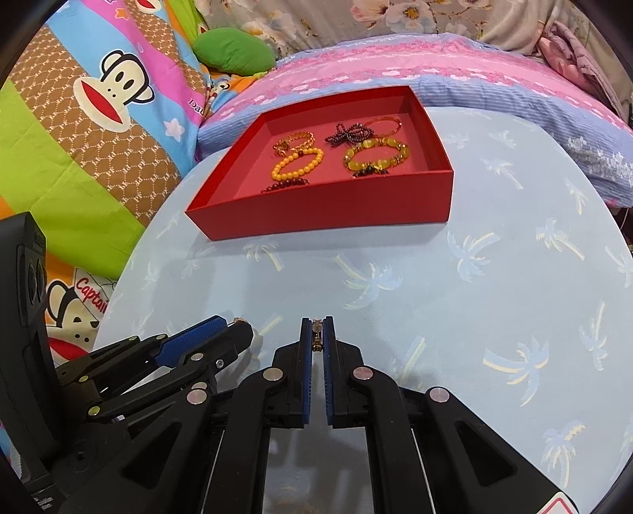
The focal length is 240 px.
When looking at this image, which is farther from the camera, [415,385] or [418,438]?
[415,385]

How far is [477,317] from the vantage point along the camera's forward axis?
5.16 inches

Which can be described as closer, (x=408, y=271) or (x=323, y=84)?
(x=408, y=271)

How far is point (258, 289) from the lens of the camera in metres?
0.20

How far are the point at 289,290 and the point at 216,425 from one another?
5.15 inches

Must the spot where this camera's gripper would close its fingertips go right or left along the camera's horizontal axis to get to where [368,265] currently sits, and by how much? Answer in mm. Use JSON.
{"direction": "right", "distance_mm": 37}

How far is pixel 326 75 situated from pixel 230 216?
478mm

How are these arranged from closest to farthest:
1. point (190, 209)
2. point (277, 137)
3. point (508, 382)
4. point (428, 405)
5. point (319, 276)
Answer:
point (428, 405) → point (508, 382) → point (319, 276) → point (190, 209) → point (277, 137)

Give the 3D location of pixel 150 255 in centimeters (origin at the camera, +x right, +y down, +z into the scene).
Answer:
(-23.9, -1.6, 29.2)

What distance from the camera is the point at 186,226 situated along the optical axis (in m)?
0.30

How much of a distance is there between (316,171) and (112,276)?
37.6cm

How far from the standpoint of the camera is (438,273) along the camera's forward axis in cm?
15.7

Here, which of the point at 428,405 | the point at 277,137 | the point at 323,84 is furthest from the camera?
the point at 323,84

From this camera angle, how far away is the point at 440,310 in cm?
14.3

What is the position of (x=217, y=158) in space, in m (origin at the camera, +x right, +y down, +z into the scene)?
(-0.195, -0.209, 0.415)

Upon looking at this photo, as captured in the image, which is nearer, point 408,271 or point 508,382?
point 508,382

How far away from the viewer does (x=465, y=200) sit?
0.18 meters

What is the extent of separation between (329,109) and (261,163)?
13.6 centimetres

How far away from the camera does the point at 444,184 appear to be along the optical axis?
0.15m

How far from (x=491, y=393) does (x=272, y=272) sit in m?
0.19

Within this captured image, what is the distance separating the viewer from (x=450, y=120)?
265 mm

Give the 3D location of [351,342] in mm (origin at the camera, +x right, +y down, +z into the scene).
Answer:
(22, 49, 151)

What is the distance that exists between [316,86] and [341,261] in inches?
16.70

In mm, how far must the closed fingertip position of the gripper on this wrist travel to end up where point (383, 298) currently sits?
56

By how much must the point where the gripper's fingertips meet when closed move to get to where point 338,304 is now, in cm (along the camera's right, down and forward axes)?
(1.3, -1.0, 4.0)

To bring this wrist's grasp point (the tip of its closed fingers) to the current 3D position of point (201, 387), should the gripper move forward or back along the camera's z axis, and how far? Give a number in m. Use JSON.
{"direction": "back", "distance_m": 0.060}

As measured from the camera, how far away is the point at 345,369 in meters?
0.08
